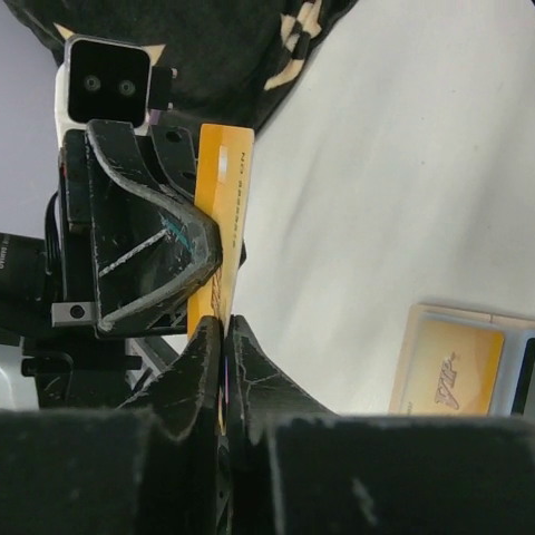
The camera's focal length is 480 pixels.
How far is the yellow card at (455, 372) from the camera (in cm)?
30.1
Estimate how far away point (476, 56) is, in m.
0.357
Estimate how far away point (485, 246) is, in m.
0.310
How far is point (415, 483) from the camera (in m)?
0.031
